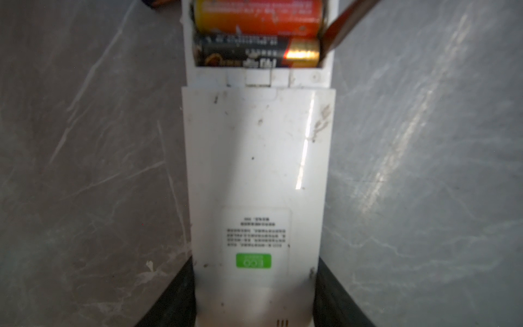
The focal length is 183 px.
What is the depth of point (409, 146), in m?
0.075
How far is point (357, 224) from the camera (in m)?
0.087
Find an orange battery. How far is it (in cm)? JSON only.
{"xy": [259, 17], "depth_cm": 6.1}
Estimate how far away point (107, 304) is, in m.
0.144
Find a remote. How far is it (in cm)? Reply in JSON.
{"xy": [254, 155], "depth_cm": 6.8}
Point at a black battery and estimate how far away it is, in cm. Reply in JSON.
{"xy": [249, 53], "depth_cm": 6.3}
